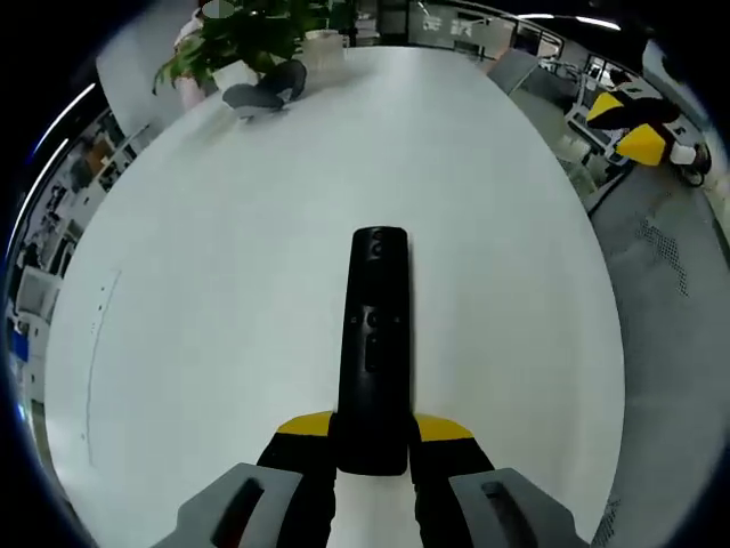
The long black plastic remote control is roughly 3.5 centimetres across.
